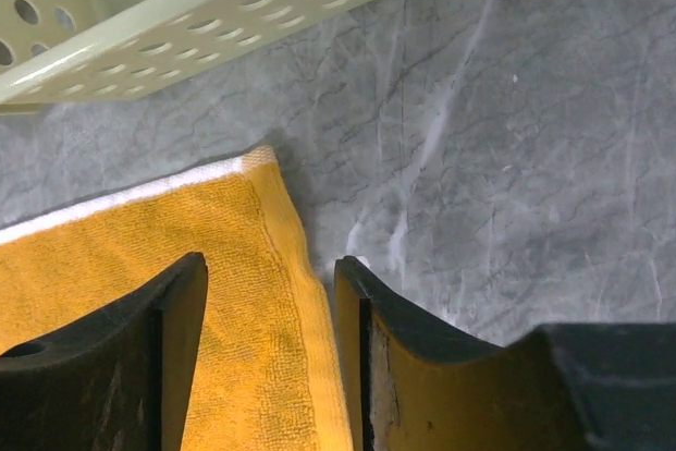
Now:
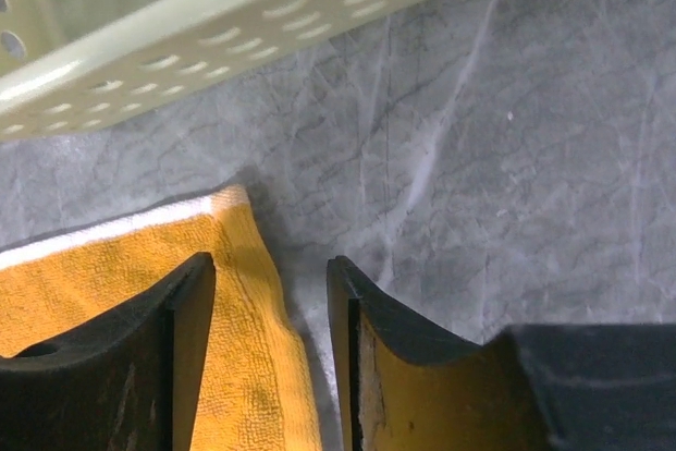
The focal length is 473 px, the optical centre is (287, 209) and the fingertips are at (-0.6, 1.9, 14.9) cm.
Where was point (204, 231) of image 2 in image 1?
[235, 189]
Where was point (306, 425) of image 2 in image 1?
[328, 364]
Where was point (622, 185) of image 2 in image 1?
[617, 141]
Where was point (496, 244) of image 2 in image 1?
[502, 197]
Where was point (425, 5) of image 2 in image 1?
out of view
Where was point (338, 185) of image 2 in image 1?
[357, 145]
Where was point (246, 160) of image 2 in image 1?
[273, 124]
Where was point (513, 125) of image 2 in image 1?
[517, 87]
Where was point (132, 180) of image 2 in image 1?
[168, 144]
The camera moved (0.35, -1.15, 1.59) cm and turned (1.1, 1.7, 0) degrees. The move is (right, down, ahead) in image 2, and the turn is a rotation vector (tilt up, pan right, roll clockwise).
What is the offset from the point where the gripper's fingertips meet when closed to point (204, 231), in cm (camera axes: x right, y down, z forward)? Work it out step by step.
Match in image 1: (235, 189)
Lens distortion: small
With the camera's turn undone = (235, 189) rotated by (-1.1, -1.7, 0) degrees = (221, 198)
Shift in y = 198 − 231 = -33 px
Pixels from centre = 198 − 209 = -11 px
Depth = (focal length × move down − pixels from centre × move ahead) / shift = (473 × (-1.15) − (-11) × 1.59) / (-33) = (-543.95 − (-17.49)) / (-33) = -526.46 / (-33) = 16.0 cm
Right of the camera = (x − centre x) × depth / focal length = (204 − 287) × 16.0 / 473 = -2.8 cm
Down from the camera = (y − centre y) × depth / focal length = (231 − 209) × 16.0 / 473 = 0.7 cm
From the fingertips = (right, down, depth) − fingertips = (-2.8, 0.7, 16.0) − (-0.6, 1.9, 14.9) = (-2.2, -1.2, 1.1) cm
Between the fingers? maybe
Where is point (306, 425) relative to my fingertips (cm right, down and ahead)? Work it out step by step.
Match in image 1: (328, 364)
Lens distortion: small
With the camera's turn undone = (328, 364) rotated by (-1.1, -1.7, 0) degrees = (314, 374)
Shift in y = 374 − 425 = -51 px
Pixels from centre = 374 − 209 = 165 px
Depth = (focal length × move down − pixels from centre × move ahead) / shift = (473 × (-1.15) − 165 × 1.59) / (-51) = (-543.95 − 262.35) / (-51) = -806.3 / (-51) = 15.8 cm
Right of the camera = (x − centre x) × depth / focal length = (306 − 287) × 15.8 / 473 = 0.6 cm
Down from the camera = (y − centre y) × depth / focal length = (425 − 209) × 15.8 / 473 = 7.2 cm
From the fingertips = (right, down, depth) − fingertips = (0.6, 7.2, 15.8) − (-0.6, 1.9, 14.9) = (1.2, 5.3, 0.9) cm
Between the fingers? no
